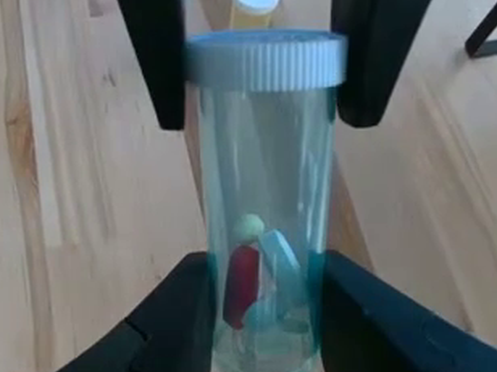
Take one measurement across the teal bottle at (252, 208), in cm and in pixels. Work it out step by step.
Physical size: about 2.3 cm
Edge pixels: (204, 208), (328, 208)
Size in pixels = 328 - 204 = 124 px
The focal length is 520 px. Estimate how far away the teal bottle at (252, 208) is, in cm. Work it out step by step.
Distance = focal length * physical size / size in pixels = 520 * 2.3 / 124 = 9.6 cm
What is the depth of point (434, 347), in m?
0.066
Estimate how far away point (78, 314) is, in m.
0.271
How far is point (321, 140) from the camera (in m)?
0.091
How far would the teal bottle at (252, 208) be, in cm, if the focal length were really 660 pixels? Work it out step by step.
Distance = focal length * physical size / size in pixels = 660 * 2.3 / 124 = 12.2 cm
